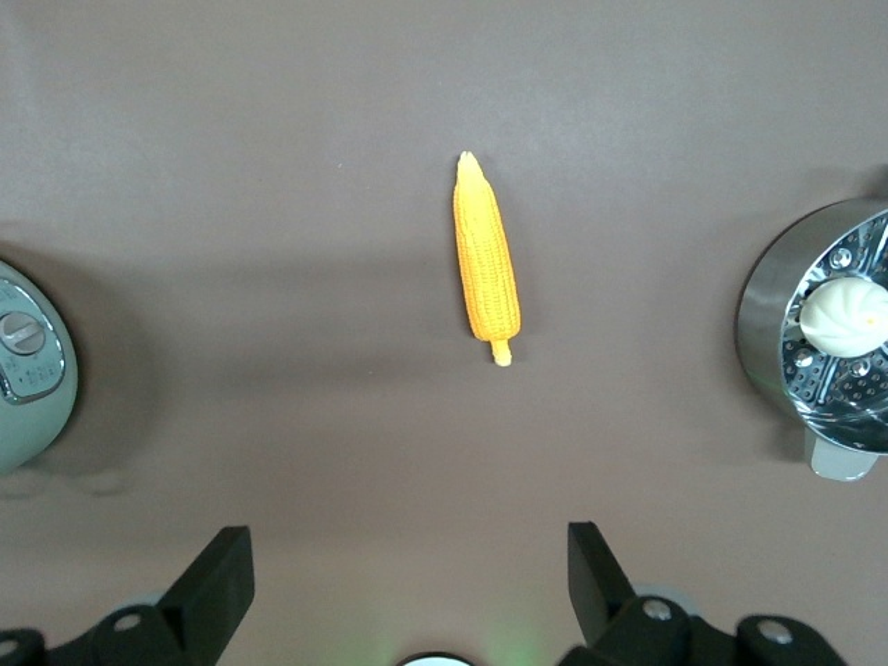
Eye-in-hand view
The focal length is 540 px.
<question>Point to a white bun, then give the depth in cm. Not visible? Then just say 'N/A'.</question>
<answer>x=844, y=315, 51.3 cm</answer>
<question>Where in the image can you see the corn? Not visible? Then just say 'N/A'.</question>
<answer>x=486, y=264</answer>
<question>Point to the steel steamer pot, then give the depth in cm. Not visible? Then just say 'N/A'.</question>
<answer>x=773, y=304, 48.8 cm</answer>
